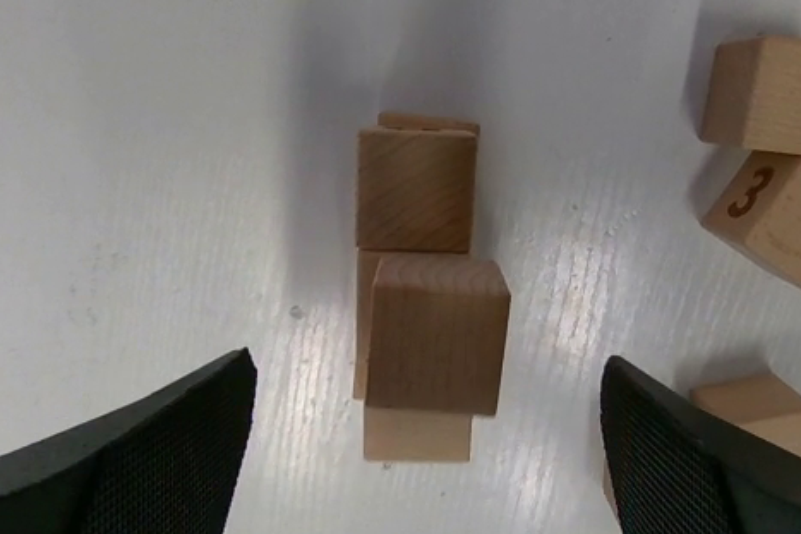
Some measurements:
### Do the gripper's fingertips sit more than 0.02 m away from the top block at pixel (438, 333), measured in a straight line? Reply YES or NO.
NO

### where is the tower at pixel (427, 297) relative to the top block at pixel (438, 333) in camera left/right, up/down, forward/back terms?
left: 0.002 m / up: 0.008 m / back: 0.002 m

